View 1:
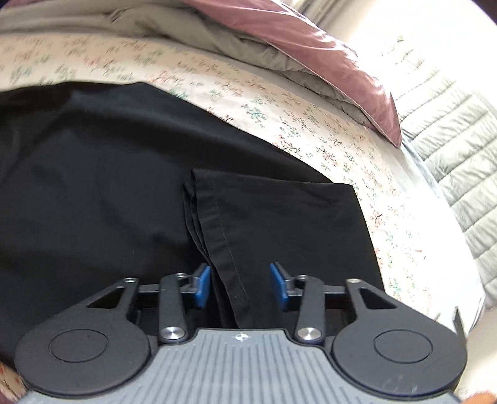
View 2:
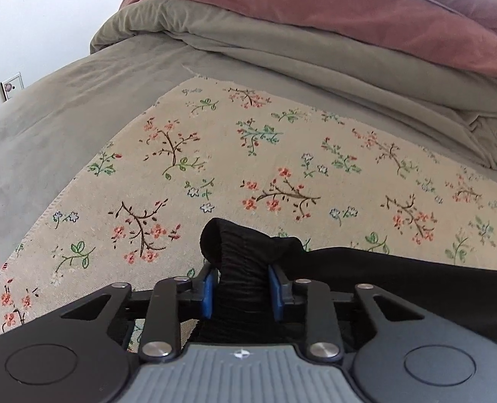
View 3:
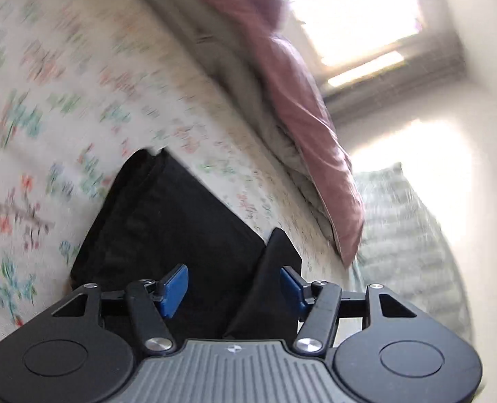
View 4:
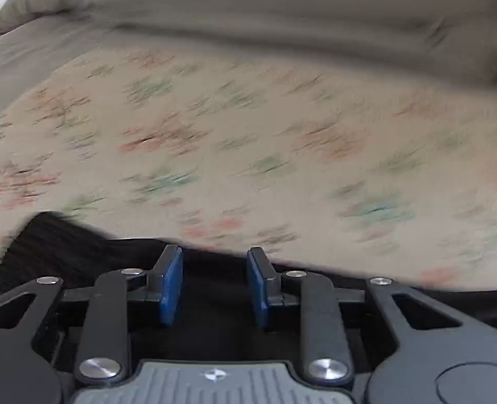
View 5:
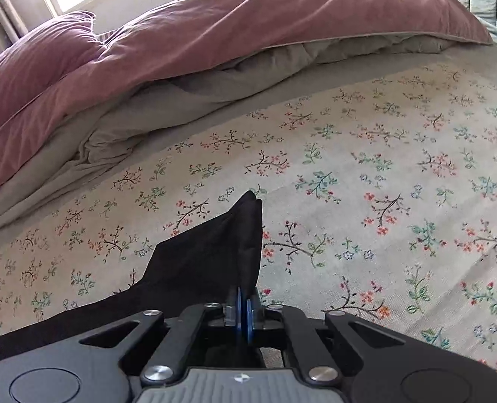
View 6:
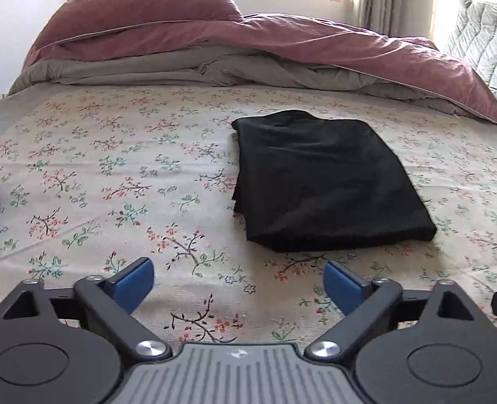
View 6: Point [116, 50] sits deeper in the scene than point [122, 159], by 314 mm.
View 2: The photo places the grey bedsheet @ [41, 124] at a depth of 240 mm.
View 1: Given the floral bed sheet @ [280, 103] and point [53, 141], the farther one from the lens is the floral bed sheet @ [280, 103].
